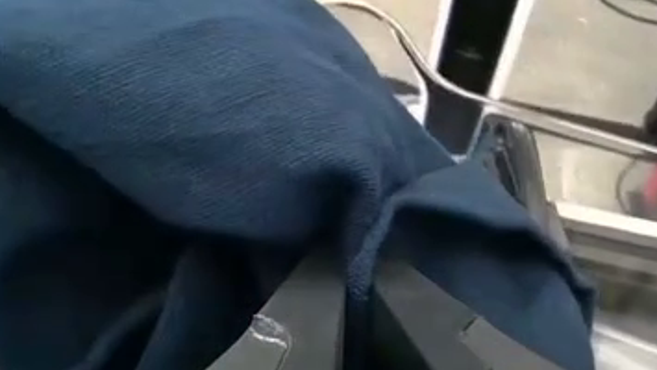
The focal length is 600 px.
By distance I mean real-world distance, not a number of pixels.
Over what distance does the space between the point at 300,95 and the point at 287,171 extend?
0.015m

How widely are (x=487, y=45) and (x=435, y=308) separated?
1.189 m

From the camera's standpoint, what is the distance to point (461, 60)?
124.1 cm

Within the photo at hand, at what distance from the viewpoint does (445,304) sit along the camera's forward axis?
3.16 inches

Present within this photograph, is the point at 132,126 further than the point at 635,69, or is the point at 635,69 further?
the point at 635,69

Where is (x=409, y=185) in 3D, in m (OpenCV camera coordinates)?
(0.015, 0.000, 0.113)

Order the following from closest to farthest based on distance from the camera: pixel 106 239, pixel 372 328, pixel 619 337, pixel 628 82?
pixel 372 328
pixel 106 239
pixel 619 337
pixel 628 82

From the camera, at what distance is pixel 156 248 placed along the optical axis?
0.113 metres

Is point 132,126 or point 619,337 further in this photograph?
point 619,337

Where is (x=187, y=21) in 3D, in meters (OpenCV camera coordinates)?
(-0.025, -0.029, 0.106)

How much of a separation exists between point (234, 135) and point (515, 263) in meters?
0.065

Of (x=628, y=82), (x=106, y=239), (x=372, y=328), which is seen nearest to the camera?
(x=372, y=328)

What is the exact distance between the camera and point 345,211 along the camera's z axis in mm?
100

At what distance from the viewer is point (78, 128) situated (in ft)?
0.313

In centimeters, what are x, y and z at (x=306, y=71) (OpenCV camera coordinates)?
(-0.4, -2.1, 11.0)

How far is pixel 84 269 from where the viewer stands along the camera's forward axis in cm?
11.4

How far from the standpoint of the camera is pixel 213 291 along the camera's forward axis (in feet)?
0.329

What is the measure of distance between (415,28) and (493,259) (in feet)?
5.858

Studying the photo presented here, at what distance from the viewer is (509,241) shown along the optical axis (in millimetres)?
124

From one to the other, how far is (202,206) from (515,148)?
184 mm

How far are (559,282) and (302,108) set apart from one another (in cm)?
6.8

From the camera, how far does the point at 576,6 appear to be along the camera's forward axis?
1930 millimetres

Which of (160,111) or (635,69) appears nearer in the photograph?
(160,111)
